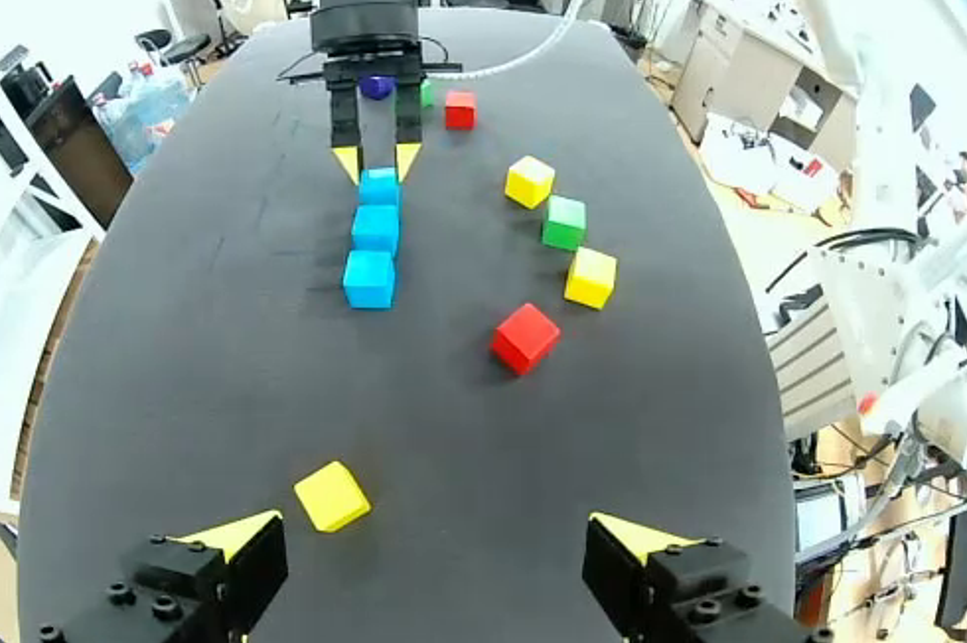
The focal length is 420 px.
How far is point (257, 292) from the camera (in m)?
0.308
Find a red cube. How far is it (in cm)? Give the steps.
Location: (525, 334)
Endpoints: (502, 360), (546, 317)
Apparent span = sqrt((546 - 502)**2 + (360 - 317)**2) = 62 px
Physical span ~ 4.0 cm
Distance = focal length * physical span / apparent span = 420 * 4.0 / 62 = 27.1 cm
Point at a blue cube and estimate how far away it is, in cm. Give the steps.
Location: (368, 271)
Endpoints: (370, 251), (370, 308)
Apparent span = 308 - 251 = 57 px
Physical span ~ 4.1 cm
Distance = focal length * physical span / apparent span = 420 * 4.1 / 57 = 30.2 cm
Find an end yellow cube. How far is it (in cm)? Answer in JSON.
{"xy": [529, 180], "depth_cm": 31.4}
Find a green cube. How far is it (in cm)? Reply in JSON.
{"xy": [565, 215], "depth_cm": 29.8}
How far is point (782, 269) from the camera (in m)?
1.268
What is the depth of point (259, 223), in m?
0.338
